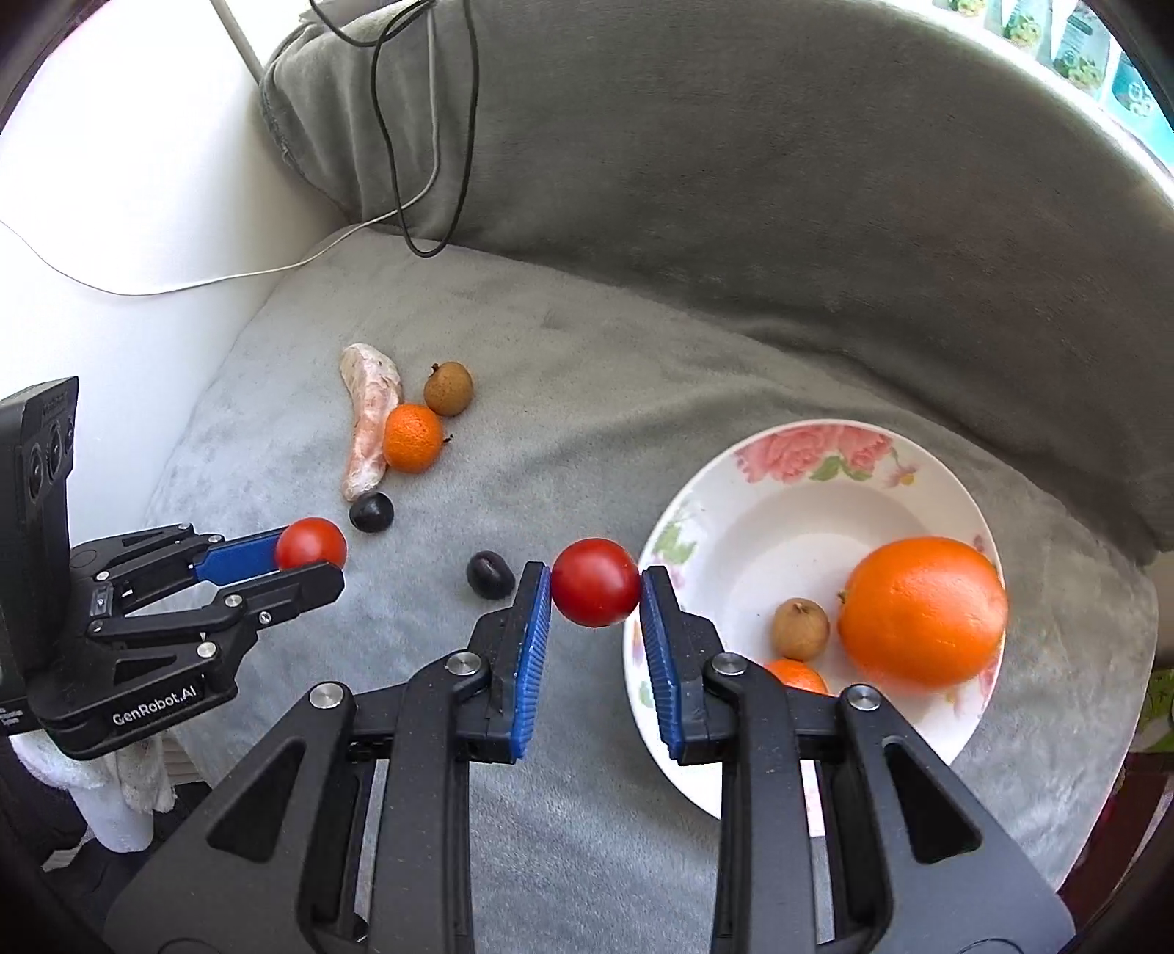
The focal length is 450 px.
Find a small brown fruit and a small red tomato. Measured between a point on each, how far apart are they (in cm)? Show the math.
Small brown fruit: at (450, 382), depth ≈ 23.3 cm
Small red tomato: at (593, 577), depth ≈ 11.3 cm
Offset across the image ≈ 10.5 cm
Depth offset = 23.3 - 11.3 = 12.0 cm
Straight-line distance = sqrt(offset across the image^2 + depth offset^2) = sqrt(10.5^2 + 12.0^2) = 15.9 cm
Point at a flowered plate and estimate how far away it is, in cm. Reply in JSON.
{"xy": [776, 521], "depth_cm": 18.7}
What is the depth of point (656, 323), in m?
0.245
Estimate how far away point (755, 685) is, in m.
0.072
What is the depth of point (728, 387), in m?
0.221
